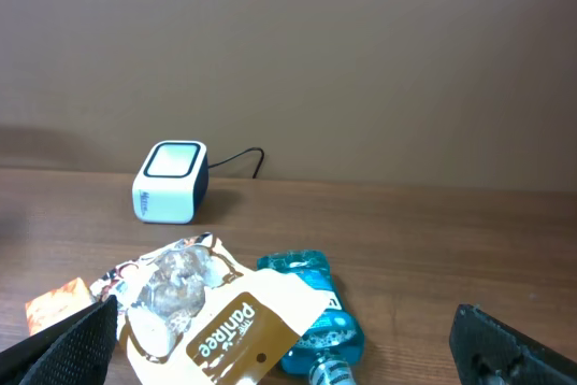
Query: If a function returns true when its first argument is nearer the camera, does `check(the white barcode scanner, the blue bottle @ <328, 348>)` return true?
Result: No.
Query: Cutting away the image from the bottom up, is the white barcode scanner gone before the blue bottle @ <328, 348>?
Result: No.
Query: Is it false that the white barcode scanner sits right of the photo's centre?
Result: Yes.
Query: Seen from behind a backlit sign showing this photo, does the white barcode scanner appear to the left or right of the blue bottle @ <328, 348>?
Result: Right.
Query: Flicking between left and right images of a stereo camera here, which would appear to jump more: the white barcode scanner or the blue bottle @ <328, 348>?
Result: The blue bottle.
